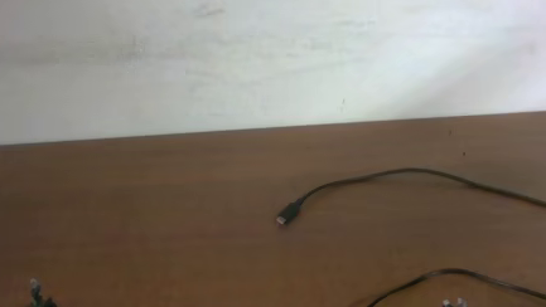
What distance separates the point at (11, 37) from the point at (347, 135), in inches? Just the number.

19.0

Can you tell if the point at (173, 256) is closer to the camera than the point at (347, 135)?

yes

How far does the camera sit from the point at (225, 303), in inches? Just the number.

12.5

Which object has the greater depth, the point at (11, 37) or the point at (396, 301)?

point at (11, 37)

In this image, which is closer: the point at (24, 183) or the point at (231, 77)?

point at (24, 183)

